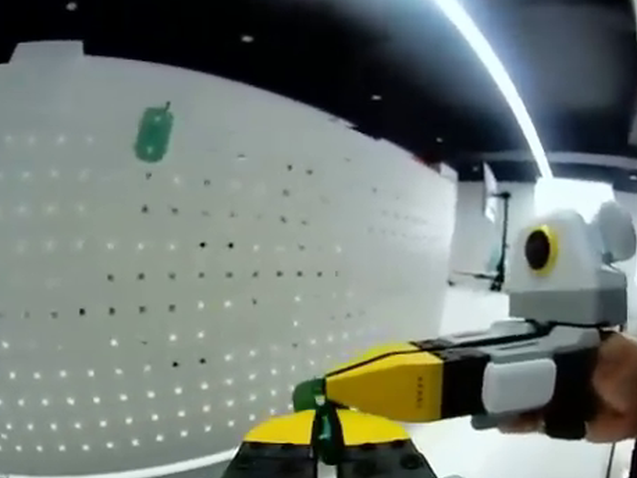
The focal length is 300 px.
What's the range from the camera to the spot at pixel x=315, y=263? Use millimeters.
Approximately 306 millimeters.
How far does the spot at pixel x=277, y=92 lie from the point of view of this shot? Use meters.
Approximately 2.903 meters.
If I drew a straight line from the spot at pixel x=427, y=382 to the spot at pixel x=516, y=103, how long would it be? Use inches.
Approximately 135.1 inches.
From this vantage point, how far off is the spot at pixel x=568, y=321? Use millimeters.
Approximately 105 millimeters.
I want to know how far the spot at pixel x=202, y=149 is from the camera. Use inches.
Approximately 8.7 inches.
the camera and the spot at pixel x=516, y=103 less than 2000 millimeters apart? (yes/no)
No.
